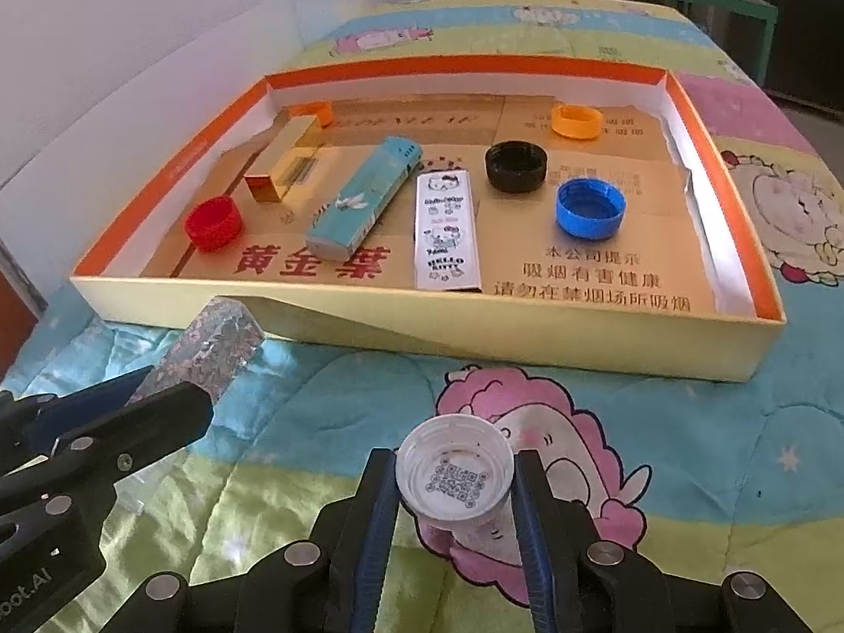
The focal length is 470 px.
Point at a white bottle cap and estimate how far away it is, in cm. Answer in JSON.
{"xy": [456, 464], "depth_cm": 12.0}
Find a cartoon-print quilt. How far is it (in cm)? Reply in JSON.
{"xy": [826, 474], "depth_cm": 12.4}
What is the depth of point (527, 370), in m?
0.157
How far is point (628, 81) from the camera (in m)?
0.271
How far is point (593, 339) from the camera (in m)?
0.144
